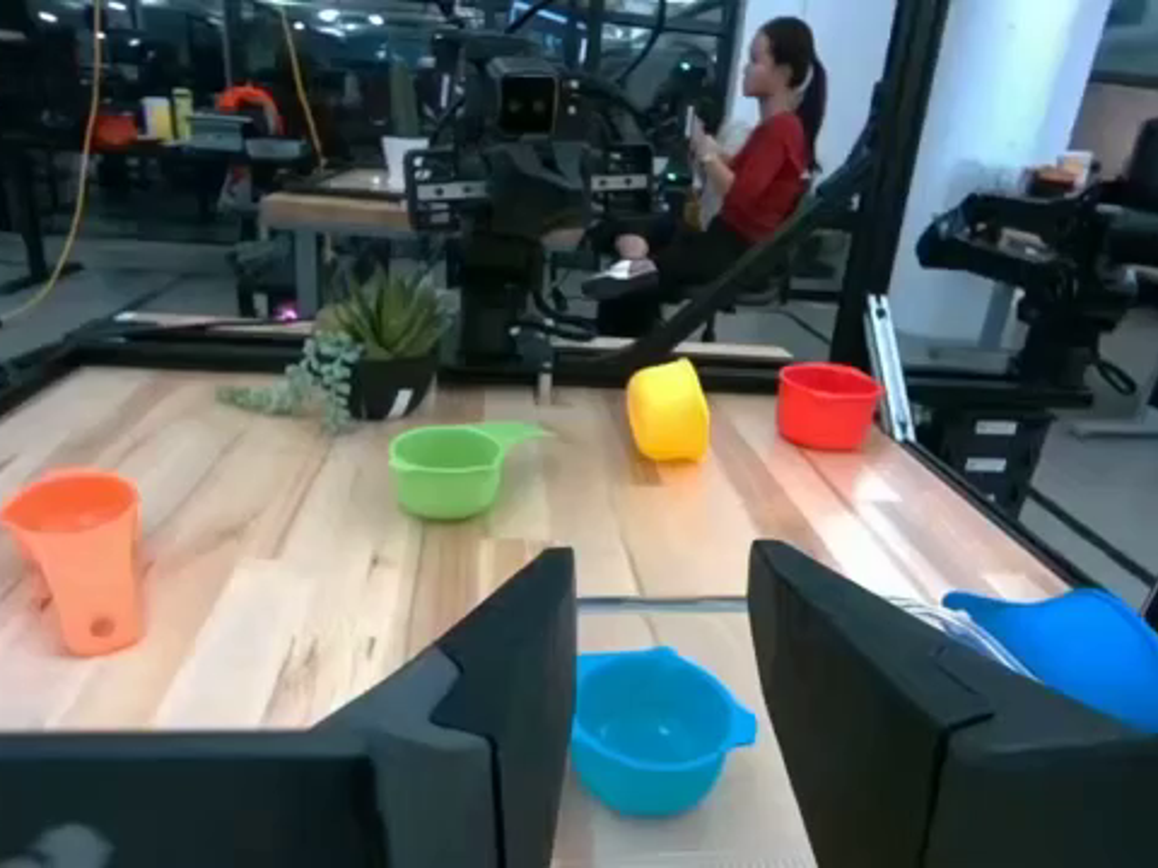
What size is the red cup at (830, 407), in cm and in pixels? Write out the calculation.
True span ≈ 7.9 cm
Opposite edges: (778, 407), (874, 407)
Span in pixels = 874 − 778 = 96 px
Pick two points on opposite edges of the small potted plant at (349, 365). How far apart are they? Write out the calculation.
True span ≈ 9.0 cm
Opposite edges: (316, 325), (389, 415)
Span in pixels = √((389 − 316)² + (415 − 325)²) = 116 px
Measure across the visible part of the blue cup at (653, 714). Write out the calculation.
True span ≈ 6.8 cm
Opposite edges: (584, 784), (700, 668)
Span in pixels = √((700 − 584)² + (784 − 668)²) = 164 px
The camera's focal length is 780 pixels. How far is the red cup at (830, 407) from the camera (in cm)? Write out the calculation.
Depth = focal length × true span / span in pixels = 780 × 7.9 / 96 = 64.2 cm
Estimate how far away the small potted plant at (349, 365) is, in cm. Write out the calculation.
Depth = focal length × true span / span in pixels = 780 × 9.0 / 116 = 60.5 cm
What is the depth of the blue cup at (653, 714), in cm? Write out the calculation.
Depth = focal length × true span / span in pixels = 780 × 6.8 / 164 = 32.3 cm
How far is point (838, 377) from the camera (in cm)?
69.3
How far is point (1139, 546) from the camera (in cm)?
248.5
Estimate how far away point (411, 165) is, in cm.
53.9
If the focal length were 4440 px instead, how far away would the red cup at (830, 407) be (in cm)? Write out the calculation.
Depth = focal length × true span / span in pixels = 4440 × 7.9 / 96 = 365.4 cm
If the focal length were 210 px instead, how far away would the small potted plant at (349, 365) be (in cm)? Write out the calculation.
Depth = focal length × true span / span in pixels = 210 × 9.0 / 116 = 16.3 cm
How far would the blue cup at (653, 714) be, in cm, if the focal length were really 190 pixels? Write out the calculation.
Depth = focal length × true span / span in pixels = 190 × 6.8 / 164 = 7.9 cm
